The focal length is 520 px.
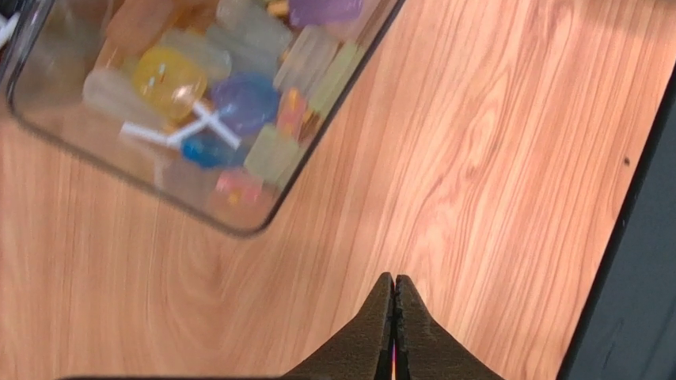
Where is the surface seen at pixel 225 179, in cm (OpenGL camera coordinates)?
(-4.2, 0.4, -20.2)

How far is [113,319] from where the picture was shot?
0.233 m

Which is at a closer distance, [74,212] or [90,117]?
[90,117]

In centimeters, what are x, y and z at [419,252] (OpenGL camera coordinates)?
(3.7, -2.8, -22.8)

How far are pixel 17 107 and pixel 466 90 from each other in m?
0.175

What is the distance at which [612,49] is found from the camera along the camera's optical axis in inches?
8.19

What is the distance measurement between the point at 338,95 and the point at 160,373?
150 millimetres

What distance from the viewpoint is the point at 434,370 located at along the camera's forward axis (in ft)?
0.266

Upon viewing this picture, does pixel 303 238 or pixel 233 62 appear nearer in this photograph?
pixel 233 62

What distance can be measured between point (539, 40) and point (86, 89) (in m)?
0.173

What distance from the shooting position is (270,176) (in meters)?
0.202

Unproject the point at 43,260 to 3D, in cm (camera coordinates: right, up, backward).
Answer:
(-12.2, -3.0, -22.7)

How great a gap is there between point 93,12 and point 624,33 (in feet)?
0.671

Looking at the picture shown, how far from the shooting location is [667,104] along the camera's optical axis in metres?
0.215

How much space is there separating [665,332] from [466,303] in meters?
0.105

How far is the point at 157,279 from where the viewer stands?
0.229 meters

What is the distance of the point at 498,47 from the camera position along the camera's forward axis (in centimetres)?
20.8

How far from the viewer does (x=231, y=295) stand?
0.231 meters

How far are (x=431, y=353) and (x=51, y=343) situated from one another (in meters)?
0.207

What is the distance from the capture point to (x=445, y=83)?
0.211 meters
